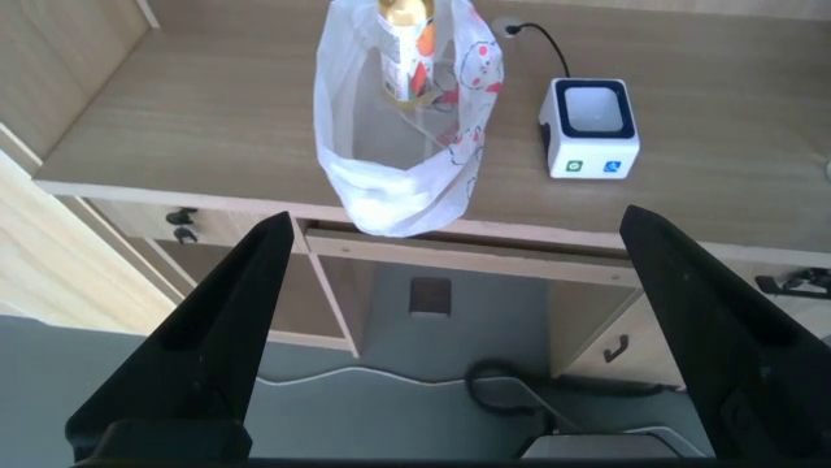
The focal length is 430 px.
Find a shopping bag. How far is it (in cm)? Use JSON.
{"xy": [388, 143], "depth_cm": 54.1}
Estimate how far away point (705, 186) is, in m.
0.515
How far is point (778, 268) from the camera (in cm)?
52.1
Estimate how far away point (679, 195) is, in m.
0.507
